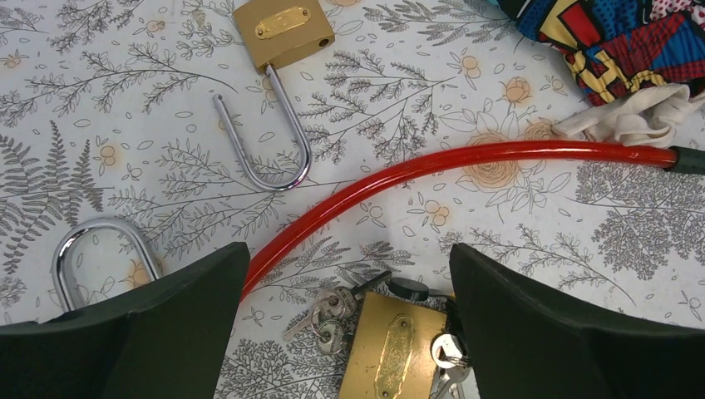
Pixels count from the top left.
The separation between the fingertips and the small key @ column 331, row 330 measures 86mm.
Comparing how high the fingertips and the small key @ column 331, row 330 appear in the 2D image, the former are higher.
